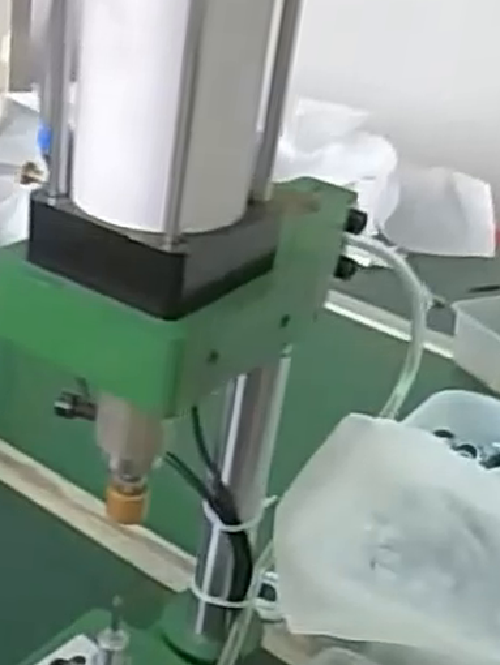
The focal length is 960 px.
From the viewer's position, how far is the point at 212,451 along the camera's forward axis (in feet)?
1.73

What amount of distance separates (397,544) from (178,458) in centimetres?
19.0

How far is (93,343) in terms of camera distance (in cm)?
35.2

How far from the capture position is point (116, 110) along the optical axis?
1.536 feet

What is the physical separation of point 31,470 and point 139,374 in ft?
1.53

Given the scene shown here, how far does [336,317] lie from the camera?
1.16 meters

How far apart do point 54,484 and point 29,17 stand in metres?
1.08

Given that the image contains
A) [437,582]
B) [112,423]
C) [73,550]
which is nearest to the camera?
[112,423]

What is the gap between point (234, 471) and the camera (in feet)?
1.73

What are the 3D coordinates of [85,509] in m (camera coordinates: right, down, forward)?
(-0.130, 0.140, 0.738)

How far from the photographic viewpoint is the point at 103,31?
428 millimetres

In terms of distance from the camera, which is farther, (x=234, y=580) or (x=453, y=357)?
(x=453, y=357)

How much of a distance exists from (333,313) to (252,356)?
79.7 centimetres

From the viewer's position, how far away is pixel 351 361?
1163 millimetres

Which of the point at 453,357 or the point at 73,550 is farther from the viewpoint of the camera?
the point at 453,357

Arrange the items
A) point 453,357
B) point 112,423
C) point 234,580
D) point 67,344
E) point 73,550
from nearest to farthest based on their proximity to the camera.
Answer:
1. point 67,344
2. point 112,423
3. point 234,580
4. point 73,550
5. point 453,357

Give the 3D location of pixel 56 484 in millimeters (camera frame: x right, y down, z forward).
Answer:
(-157, 124, 760)

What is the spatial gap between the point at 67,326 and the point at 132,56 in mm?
147

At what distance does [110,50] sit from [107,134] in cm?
5.2

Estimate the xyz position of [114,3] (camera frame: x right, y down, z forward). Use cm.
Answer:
(-5.8, -13.8, 41.1)

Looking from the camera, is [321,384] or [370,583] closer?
[370,583]

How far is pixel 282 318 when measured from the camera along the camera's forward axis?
1.289ft

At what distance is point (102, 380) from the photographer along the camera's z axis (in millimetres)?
353
